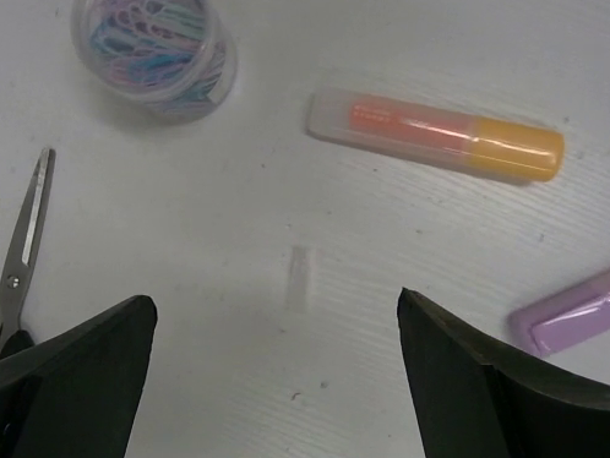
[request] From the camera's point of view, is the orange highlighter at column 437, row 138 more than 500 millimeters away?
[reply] No.
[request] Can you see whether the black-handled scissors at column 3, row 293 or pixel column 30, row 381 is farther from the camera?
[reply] The black-handled scissors at column 3, row 293.
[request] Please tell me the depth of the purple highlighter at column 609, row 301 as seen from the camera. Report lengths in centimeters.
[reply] Around 22.4 centimeters.
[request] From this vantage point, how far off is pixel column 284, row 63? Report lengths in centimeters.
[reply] Around 24.3 centimeters.
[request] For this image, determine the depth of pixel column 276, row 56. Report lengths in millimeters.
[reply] Around 243 millimeters.
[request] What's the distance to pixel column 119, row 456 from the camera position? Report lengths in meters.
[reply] Around 0.115 meters.
